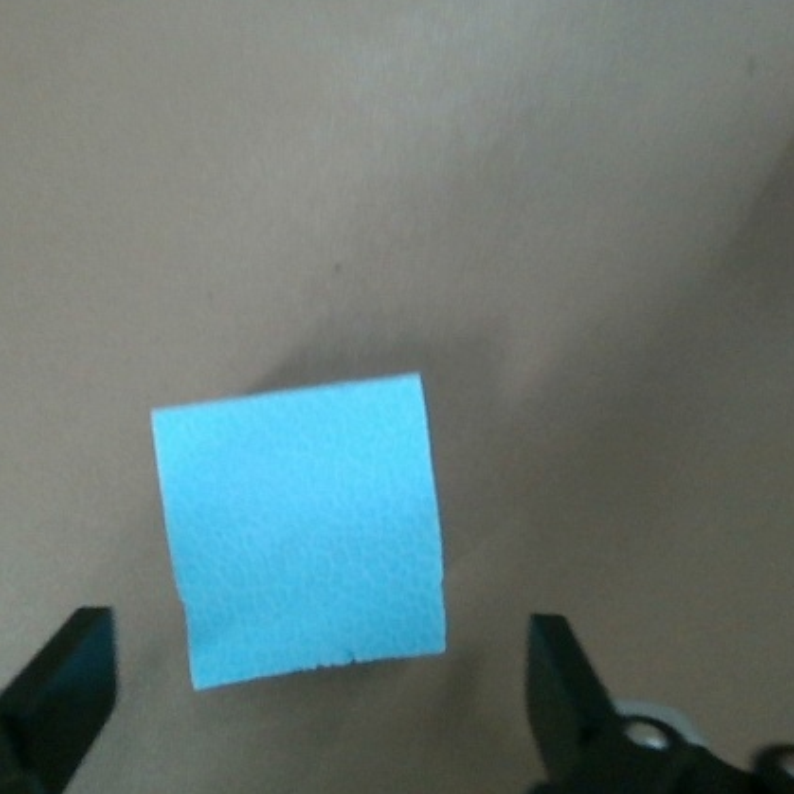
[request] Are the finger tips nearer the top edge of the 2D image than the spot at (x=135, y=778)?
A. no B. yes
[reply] B. yes
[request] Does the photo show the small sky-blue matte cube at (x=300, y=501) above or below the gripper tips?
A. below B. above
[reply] B. above
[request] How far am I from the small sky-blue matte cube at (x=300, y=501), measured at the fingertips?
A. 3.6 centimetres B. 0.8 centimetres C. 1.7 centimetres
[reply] A. 3.6 centimetres
